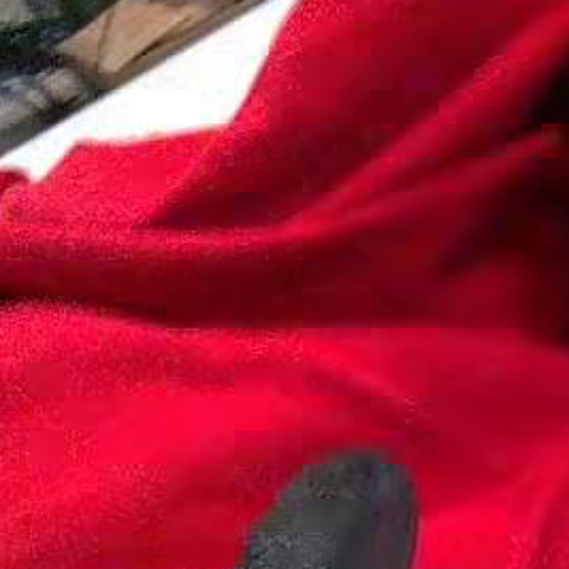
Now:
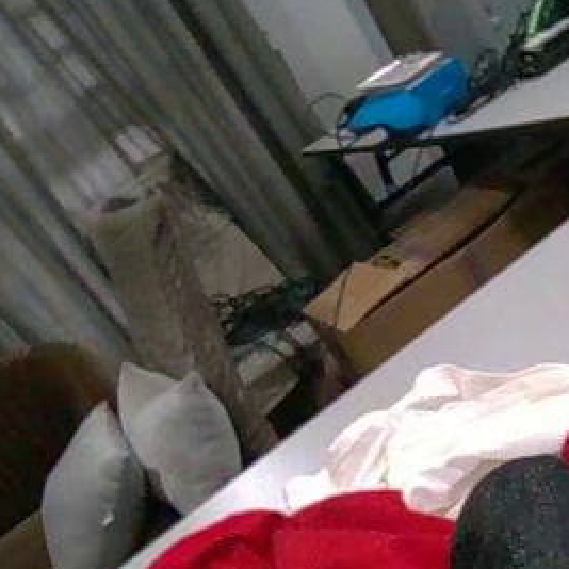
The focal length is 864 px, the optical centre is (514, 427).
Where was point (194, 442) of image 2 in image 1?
out of view
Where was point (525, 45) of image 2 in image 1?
out of view
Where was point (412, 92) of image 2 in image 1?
out of view
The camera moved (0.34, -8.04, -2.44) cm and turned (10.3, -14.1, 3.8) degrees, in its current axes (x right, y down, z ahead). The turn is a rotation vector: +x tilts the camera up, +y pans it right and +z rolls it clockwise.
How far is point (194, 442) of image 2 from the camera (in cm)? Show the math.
Match in image 1: out of view, so can't triangulate
Estimated depth ≈ 130.2 cm
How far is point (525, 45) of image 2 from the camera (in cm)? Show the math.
Match in image 1: out of view, so can't triangulate
Estimated depth ≈ 141.7 cm
